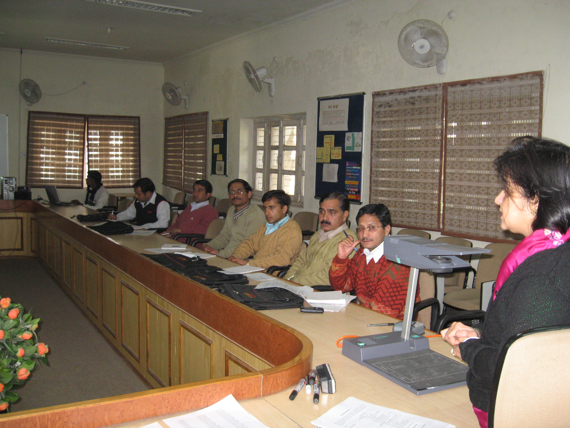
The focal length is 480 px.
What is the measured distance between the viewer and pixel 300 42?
20.4 ft

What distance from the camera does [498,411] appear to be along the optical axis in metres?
1.02

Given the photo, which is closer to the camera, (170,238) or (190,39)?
(170,238)

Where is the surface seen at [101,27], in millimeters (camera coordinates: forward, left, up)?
(7137, 2743, 2782)

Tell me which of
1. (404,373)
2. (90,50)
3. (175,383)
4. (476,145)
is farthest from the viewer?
(90,50)

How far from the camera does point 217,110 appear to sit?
8.12 m

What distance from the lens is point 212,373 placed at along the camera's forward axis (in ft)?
7.71

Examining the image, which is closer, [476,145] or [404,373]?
[404,373]

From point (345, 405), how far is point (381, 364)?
33 centimetres

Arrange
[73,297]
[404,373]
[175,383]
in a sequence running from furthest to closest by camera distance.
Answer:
[73,297] > [175,383] > [404,373]

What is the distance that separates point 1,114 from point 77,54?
179 cm

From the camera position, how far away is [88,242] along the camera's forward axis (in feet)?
14.8

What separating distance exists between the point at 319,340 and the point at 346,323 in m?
0.27

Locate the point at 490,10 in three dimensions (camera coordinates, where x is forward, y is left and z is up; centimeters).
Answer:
(396, -171, 169)

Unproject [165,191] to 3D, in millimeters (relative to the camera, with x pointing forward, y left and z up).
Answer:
(10133, 2536, 466)

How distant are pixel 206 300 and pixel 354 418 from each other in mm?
1233

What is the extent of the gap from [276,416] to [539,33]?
367 centimetres

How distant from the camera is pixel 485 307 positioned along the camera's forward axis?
126 inches

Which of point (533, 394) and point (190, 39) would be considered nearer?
point (533, 394)

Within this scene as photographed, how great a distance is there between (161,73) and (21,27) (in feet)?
10.7

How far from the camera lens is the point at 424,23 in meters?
4.01

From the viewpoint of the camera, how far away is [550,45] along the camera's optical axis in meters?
3.62

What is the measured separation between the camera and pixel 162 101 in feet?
33.3
